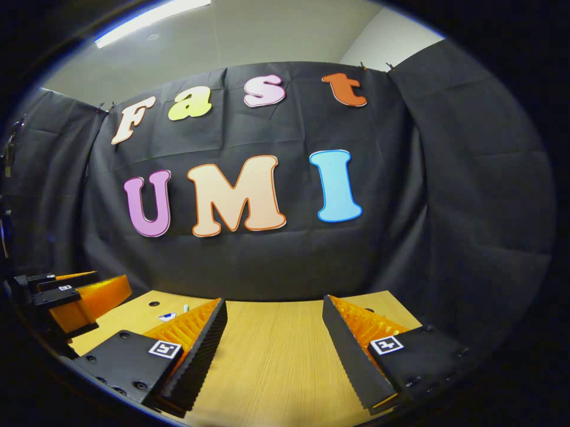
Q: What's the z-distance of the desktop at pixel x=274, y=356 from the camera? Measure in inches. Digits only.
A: 13.6
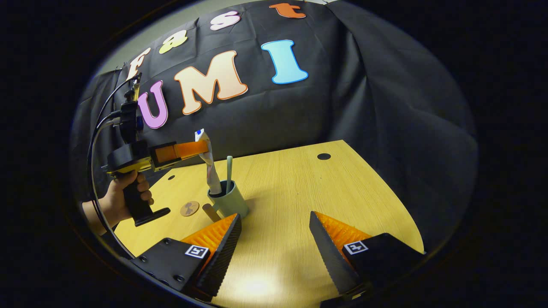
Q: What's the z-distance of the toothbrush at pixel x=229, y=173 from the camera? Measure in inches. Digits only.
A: 12.3
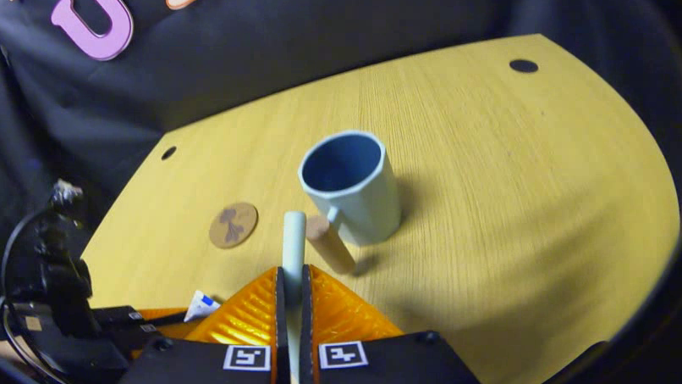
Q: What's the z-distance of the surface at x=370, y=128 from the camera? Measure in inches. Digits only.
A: 16.0
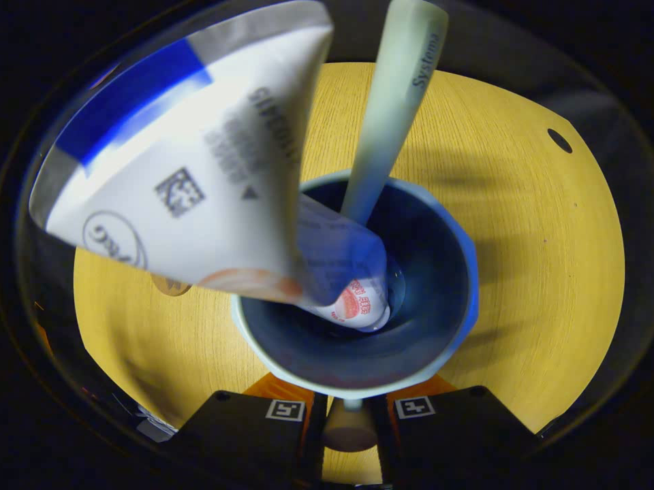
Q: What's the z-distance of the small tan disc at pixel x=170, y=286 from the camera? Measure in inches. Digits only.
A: 7.0
